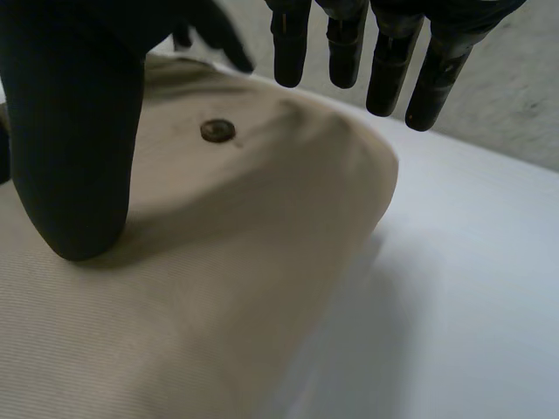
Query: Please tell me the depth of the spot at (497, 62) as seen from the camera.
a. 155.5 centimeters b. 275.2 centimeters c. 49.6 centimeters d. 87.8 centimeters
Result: c
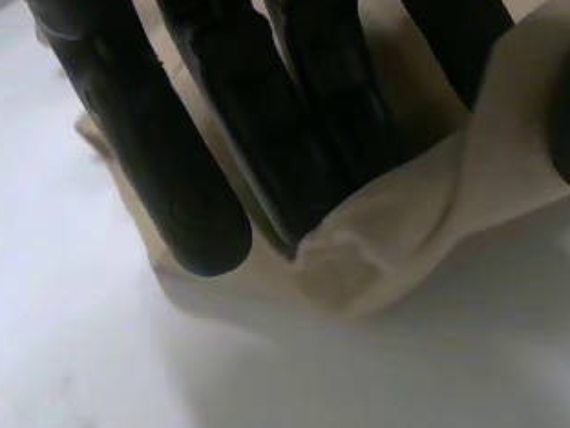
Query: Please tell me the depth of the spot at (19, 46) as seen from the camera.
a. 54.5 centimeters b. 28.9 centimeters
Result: a
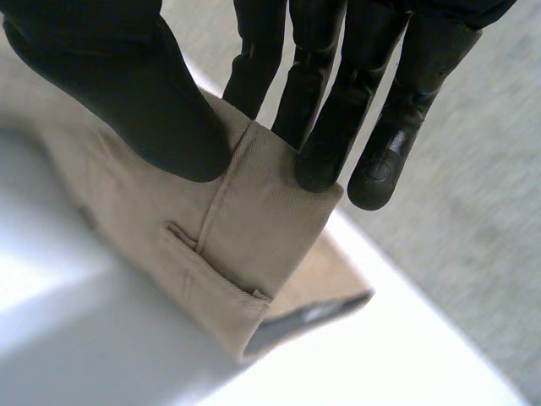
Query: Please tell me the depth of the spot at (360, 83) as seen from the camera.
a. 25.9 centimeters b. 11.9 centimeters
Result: b
